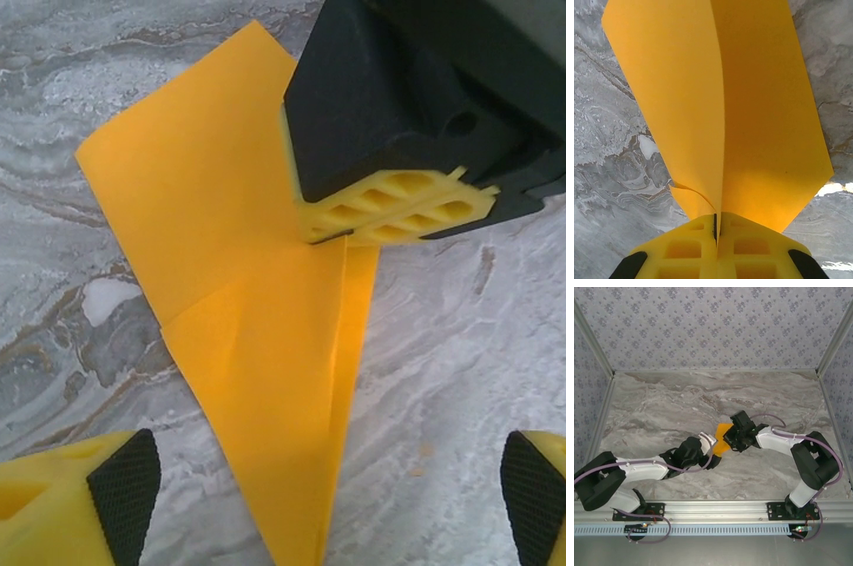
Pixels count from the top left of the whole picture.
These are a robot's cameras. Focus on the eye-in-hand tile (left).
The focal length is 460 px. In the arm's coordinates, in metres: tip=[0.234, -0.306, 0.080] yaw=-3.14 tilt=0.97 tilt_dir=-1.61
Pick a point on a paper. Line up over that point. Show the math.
Paper: pixel (234, 308)
Spot straight below the gripper: (316, 489)
Error right in the image ≈ -0.031 m
Error up in the image ≈ 0.060 m
Image right, in the arm's axes = (cos(yaw), sin(yaw)) = (cos(-3.14), sin(-3.14)) = (-1.000, -0.002)
Image up, in the arm's axes = (-sin(yaw), cos(yaw)) = (0.002, -1.000)
Move = error right · image right + error up · image up = -0.031 · (-1.000, -0.002) + 0.060 · (0.002, -1.000) = (0.031, -0.060) m
New position = tip + move = (0.234, -0.306) + (0.031, -0.060) = (0.265, -0.366) m
Length of the move = √(0.031² + (-0.060)²) = 0.068 m
Already lined up (within 0.02 m)? 0.068 ≥ 0.02, so no
